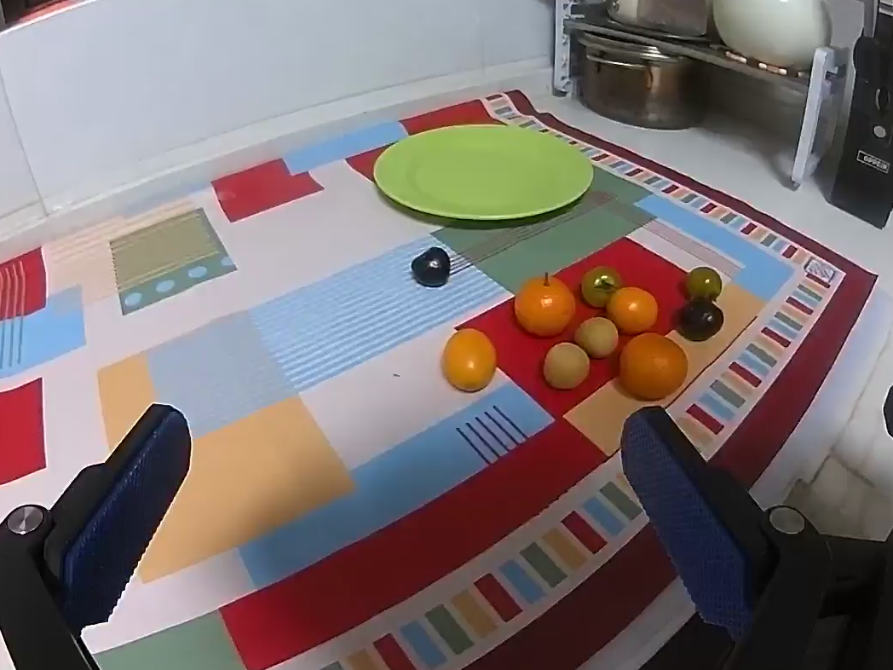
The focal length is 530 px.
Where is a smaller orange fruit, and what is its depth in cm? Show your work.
Position in the image: (546, 303)
Endpoints: (523, 328), (566, 285)
Size in the image = sqrt((566 - 523)^2 + (328 - 285)^2) = 61 px
Actual size: about 3.9 cm
Distance = focal length * actual size / size in the image = 530 * 3.9 / 61 = 33.9 cm
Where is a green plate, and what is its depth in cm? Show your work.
Position in the image: (465, 172)
Endpoints: (373, 172), (592, 172)
Size in the image = 592 - 373 = 219 px
Actual size: about 22.0 cm
Distance = focal length * actual size / size in the image = 530 * 22.0 / 219 = 53.2 cm
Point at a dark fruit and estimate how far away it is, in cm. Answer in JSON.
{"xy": [698, 319], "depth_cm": 30.9}
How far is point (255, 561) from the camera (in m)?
0.22
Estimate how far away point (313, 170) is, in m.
0.58
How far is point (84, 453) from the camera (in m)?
0.27
